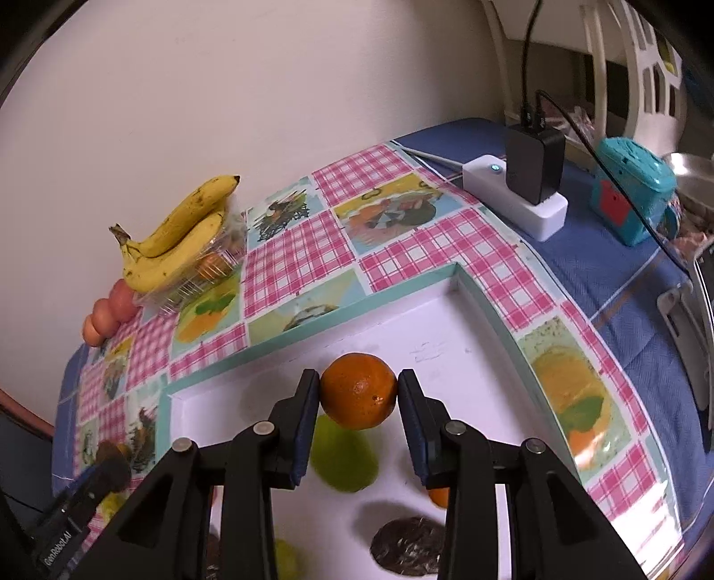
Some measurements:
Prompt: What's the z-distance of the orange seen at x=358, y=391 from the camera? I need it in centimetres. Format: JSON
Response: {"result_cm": 10.5}

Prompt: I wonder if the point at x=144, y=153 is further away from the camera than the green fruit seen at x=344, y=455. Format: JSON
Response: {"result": true}

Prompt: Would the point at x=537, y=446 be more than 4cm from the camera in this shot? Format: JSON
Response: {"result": true}

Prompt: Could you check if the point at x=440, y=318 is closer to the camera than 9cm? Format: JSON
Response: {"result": false}

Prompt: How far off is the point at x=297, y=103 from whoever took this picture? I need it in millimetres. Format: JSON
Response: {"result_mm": 316}

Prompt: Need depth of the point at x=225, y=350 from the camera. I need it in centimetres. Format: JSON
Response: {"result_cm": 24.1}

